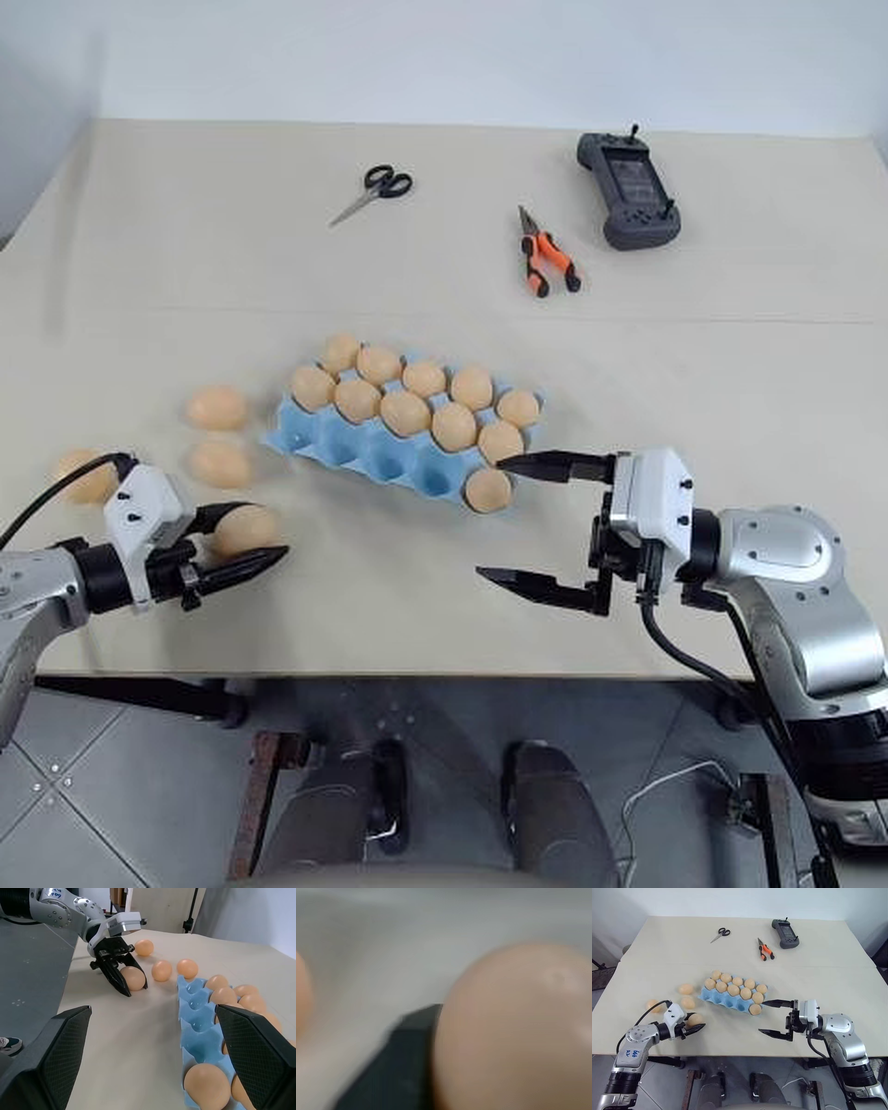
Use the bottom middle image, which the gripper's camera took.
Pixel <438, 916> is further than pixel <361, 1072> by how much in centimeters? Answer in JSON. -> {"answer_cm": 5.1}
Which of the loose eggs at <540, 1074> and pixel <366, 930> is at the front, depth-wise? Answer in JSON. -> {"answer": "loose eggs at <540, 1074>"}
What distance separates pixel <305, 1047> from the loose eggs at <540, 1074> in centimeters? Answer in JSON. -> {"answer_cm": 5.9}
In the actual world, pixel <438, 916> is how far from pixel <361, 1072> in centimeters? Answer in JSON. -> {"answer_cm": 6.5}
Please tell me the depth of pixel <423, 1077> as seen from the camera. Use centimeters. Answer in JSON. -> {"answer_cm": 6.8}
